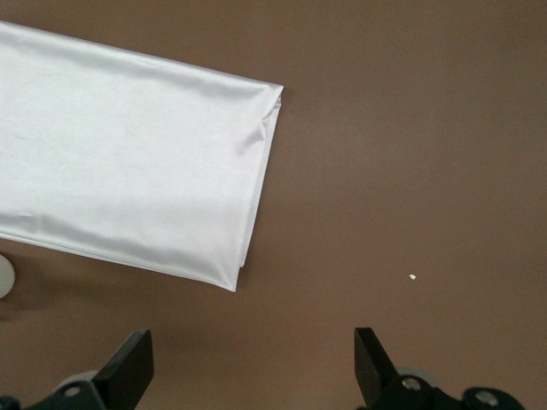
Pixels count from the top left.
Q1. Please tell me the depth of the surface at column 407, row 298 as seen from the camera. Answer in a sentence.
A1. The distance between the lens and the surface at column 407, row 298 is 23.4 in.

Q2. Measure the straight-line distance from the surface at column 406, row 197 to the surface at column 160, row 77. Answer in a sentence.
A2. Between the surface at column 406, row 197 and the surface at column 160, row 77, the distance is 17.9 in.

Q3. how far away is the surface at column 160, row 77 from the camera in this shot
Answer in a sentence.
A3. The estimated depth of the surface at column 160, row 77 from the camera is 22.1 in.

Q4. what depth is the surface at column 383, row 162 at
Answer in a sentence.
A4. Along the camera's viewing axis, the surface at column 383, row 162 is 22.6 in out.

